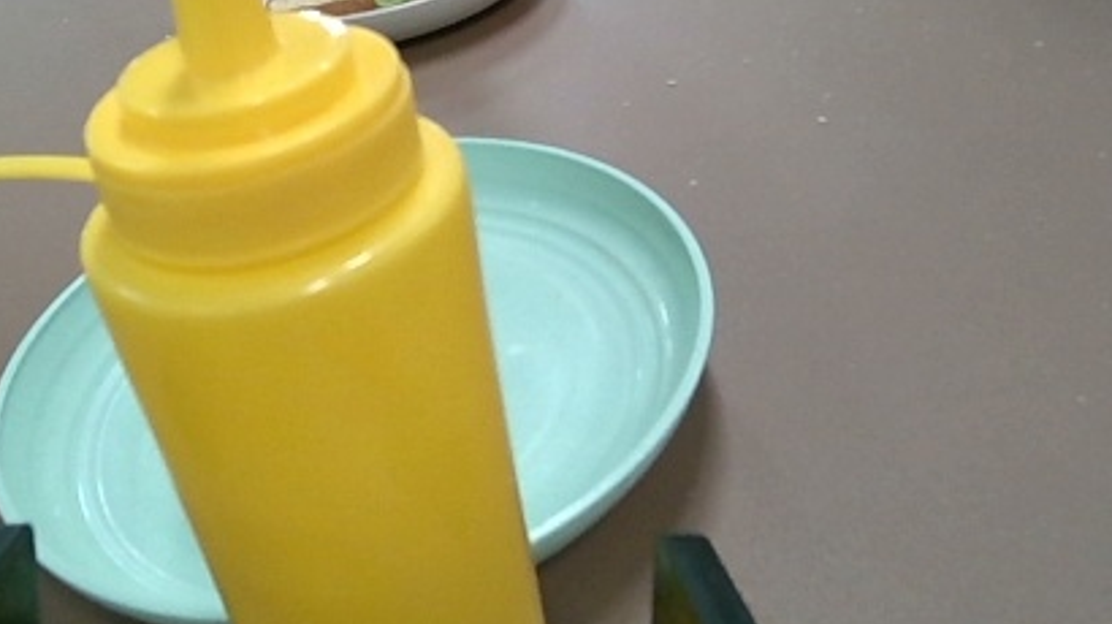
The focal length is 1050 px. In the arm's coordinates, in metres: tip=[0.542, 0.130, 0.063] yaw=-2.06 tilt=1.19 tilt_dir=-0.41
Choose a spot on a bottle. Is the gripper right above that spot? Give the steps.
Bottle: pixel (283, 237)
Spot straight below the gripper: (355, 555)
Error right in the picture ≈ 0.011 m (measured in the arm's xy plane; from this camera angle, the point appears left of the landing spot)
Error up in the picture ≈ -0.025 m (measured in the arm's xy plane; from this camera angle, the point appears above the landing spot)
Picture right, in the arm's axes = (cos(yaw), sin(yaw)) = (cos(-2.06), sin(-2.06)) = (-0.470, -0.883)
Picture up, in the arm's axes = (-sin(yaw), cos(yaw)) = (0.883, -0.470)
Move = error right × picture right + error up × picture up = 0.011 × (-0.470, -0.883) + (-0.025) × (0.883, -0.470) = (-0.027, 0.002) m
New position = tip + move = (0.542, 0.130) + (-0.027, 0.002) = (0.515, 0.132) m
Length of the move = √((-0.027)² + 0.002²) = 0.027 m
Lined up (within 0.02 m)? 0.027 ≥ 0.02, so no
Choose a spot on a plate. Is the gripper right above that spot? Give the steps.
Plate: pixel (595, 269)
Spot straight below the gripper: (355, 555)
Error right in the picture ≈ 0.054 m
Error up in the picture ≈ 0.146 m
Picture right, in the arm's axes = (cos(yaw), sin(yaw)) = (cos(-2.06), sin(-2.06)) = (-0.470, -0.883)
Picture up, in the arm's axes = (-sin(yaw), cos(yaw)) = (0.883, -0.470)
Move = error right × picture right + error up × picture up = 0.054 × (-0.470, -0.883) + 0.146 × (0.883, -0.470) = (0.104, -0.116) m
New position = tip + move = (0.542, 0.130) + (0.104, -0.116) = (0.646, 0.014) m
Length of the move = √(0.104² + (-0.116)²) = 0.156 m
Lined up (within 0.02 m)? 0.156 ≥ 0.02, so no
